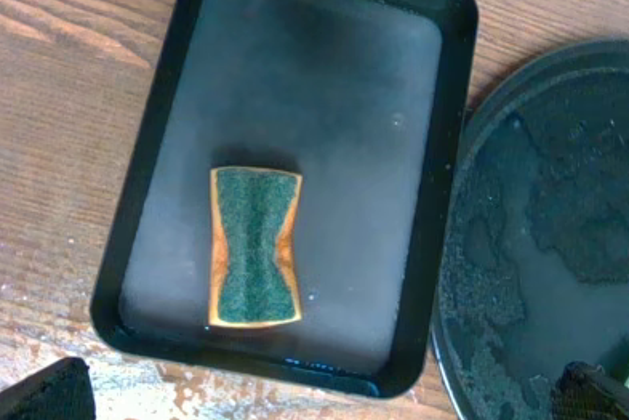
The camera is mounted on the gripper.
Prompt: Determine the length of the green sponge. I need it in mm. Roughly is fine. Answer in JSON.
Response: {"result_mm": 94}

Prompt: Not the length, the width: how wide is the green sponge in mm? Roughly is fine. Answer in JSON.
Response: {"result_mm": 49}

